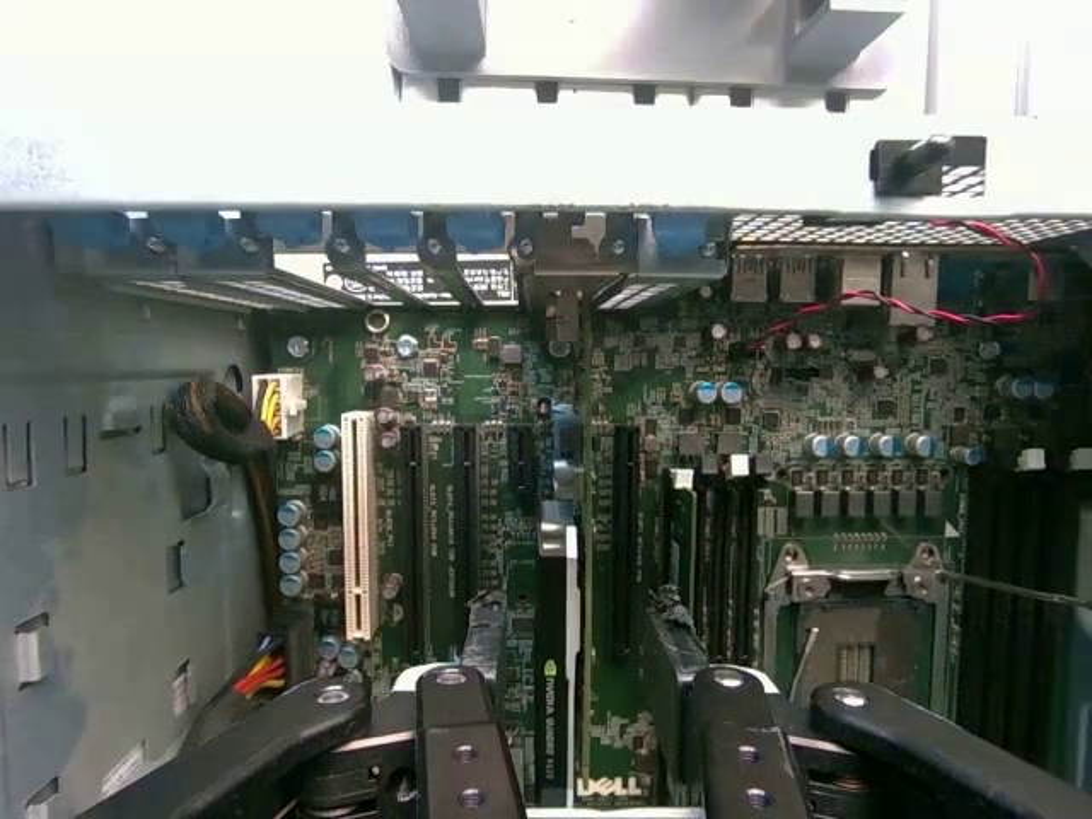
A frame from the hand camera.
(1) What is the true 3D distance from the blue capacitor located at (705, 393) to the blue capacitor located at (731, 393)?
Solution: 1.0 cm
